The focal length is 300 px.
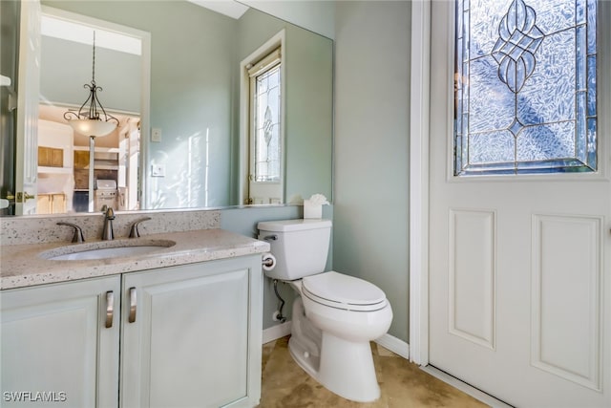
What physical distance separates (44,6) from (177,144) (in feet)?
2.37

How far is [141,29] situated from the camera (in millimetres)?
1448

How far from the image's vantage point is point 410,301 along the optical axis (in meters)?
1.67

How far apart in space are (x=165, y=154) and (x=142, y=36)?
1.86ft

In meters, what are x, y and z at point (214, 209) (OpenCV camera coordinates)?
(-0.50, 0.03, 1.64)

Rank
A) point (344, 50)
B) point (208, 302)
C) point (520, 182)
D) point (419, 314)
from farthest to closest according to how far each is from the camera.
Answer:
point (344, 50) > point (419, 314) > point (520, 182) > point (208, 302)

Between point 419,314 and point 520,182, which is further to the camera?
point 419,314

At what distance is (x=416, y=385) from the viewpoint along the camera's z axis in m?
1.48

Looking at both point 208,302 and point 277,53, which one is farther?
point 277,53

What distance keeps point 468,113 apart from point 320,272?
3.89 ft

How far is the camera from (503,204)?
1.34 meters

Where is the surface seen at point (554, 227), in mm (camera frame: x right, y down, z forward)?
(1003, 96, 1204)

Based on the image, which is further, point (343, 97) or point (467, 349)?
point (343, 97)

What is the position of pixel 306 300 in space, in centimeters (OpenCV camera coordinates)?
(1, 48, 149)

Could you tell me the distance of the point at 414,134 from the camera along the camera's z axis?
161 cm

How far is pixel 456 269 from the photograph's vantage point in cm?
152

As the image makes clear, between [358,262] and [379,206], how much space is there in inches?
16.1

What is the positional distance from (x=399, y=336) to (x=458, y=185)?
93cm

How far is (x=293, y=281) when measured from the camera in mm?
1727

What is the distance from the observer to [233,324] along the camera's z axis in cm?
113

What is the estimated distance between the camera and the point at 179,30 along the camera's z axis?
5.09 feet

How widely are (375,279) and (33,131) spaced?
6.04 ft

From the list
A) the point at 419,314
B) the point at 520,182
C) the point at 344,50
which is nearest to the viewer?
the point at 520,182
